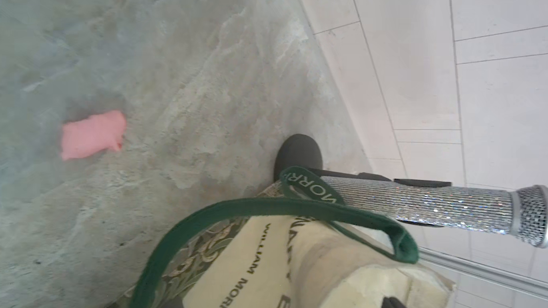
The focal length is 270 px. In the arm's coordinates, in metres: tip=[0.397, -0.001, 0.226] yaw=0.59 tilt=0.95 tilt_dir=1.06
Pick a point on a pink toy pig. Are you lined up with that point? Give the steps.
Pink toy pig: pixel (94, 134)
Going straight down, the gripper lands at: (93, 202)
Gap right in the image ≈ -0.002 m
Gap up in the image ≈ 0.054 m
Image right, in the arm's axes = (cos(yaw), sin(yaw)) = (cos(0.59), sin(0.59)) = (0.831, 0.556)
Image up, in the arm's axes = (-sin(yaw), cos(yaw)) = (-0.556, 0.831)
Move = gap right × image right + gap up × image up = -0.002 × (0.831, 0.556) + 0.054 × (-0.556, 0.831) = (-0.032, 0.044) m
Goal = tip + move = (0.397, -0.001) + (-0.032, 0.044) = (0.365, 0.043) m
Length of the move = √((-0.032)² + 0.044²) = 0.054 m
Lined up (within 0.02 m)? 0.054 ≥ 0.02, so no
